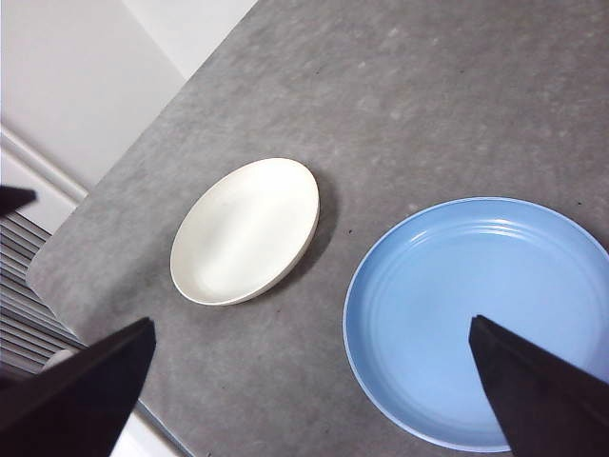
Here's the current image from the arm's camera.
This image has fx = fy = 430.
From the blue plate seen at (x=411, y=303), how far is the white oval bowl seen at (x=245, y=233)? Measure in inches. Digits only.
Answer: 9.1
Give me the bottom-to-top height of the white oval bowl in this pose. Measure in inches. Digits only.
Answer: 0.9
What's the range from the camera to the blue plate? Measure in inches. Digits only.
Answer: 14.3
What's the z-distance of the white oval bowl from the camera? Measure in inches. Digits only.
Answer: 20.3
